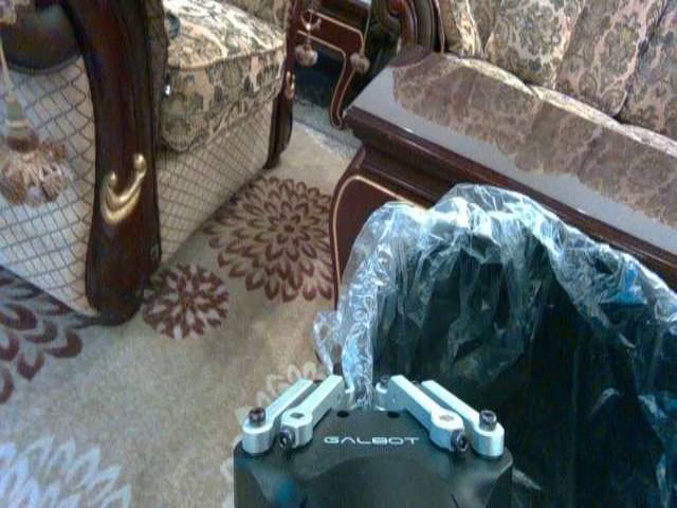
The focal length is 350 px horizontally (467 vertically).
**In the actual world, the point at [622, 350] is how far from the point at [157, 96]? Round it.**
about 0.77 m

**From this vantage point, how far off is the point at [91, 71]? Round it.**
about 0.56 m

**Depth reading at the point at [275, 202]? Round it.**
about 1.30 m

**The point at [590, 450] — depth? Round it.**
about 0.22 m

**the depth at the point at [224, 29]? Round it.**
about 0.89 m

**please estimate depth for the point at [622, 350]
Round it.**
about 0.21 m

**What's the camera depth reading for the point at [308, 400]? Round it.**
about 0.14 m

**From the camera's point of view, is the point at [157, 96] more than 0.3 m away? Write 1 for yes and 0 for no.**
1

